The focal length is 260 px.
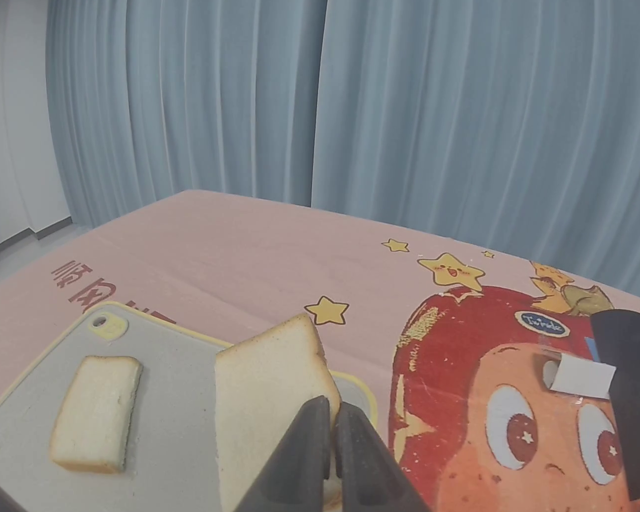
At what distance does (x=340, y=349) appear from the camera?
0.181m

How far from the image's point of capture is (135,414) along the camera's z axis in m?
0.120

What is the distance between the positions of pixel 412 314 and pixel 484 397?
9.2cm

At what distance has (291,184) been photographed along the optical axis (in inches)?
37.33

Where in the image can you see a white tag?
(584, 378)

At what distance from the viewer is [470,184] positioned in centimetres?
72.7

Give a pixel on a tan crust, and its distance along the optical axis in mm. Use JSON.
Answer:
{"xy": [268, 402], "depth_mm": 92}

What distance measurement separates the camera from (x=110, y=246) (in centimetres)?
30.2

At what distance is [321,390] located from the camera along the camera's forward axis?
0.088 m

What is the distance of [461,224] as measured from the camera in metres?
0.795

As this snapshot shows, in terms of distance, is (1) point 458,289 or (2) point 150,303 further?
(1) point 458,289

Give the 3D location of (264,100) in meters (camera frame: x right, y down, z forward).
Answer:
(-0.206, -0.570, 0.866)

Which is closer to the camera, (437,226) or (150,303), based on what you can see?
(150,303)

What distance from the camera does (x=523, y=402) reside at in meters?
0.133

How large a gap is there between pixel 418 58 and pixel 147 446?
3.226 ft

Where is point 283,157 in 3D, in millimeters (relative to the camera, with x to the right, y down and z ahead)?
(-139, -371, 943)

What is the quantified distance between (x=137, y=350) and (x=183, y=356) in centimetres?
4.0

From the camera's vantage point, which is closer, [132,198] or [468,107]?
[468,107]

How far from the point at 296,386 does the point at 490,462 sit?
0.127 meters
